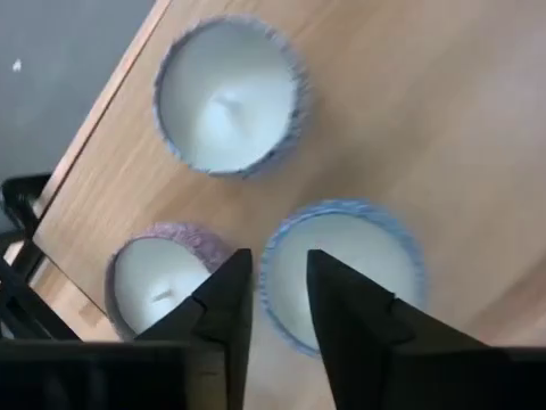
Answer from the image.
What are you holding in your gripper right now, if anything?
Nothing, as far as I can see.

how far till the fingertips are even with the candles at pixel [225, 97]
53 mm.

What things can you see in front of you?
I can see candles in round, rough-edged holders on a wooden surface, with part of a black object at the left edge.

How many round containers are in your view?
There are three round containers.

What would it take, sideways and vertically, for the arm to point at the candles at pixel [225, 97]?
Left: 18 mm, up: 47 mm.

